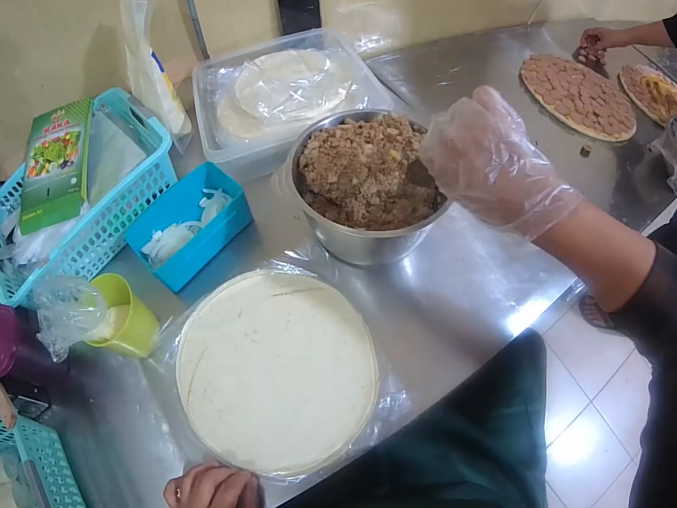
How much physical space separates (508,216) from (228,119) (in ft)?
1.395

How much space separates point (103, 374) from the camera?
0.366 m

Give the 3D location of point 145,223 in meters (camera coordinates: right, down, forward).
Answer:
(-0.249, -0.040, 0.433)

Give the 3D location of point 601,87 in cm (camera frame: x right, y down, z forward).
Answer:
(57.4, -38.0, 61.5)

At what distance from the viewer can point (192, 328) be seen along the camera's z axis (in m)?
0.385

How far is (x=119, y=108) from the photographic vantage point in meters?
0.456

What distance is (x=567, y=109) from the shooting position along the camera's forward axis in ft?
1.893

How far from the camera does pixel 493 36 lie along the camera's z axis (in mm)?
788

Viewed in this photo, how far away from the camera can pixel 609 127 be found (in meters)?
0.555

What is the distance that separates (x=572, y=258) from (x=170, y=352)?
15.66 inches

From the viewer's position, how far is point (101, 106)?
460mm

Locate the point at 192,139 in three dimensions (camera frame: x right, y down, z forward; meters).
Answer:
(-0.234, -0.181, 0.542)

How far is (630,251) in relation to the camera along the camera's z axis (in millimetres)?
200

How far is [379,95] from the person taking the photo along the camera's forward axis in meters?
0.484
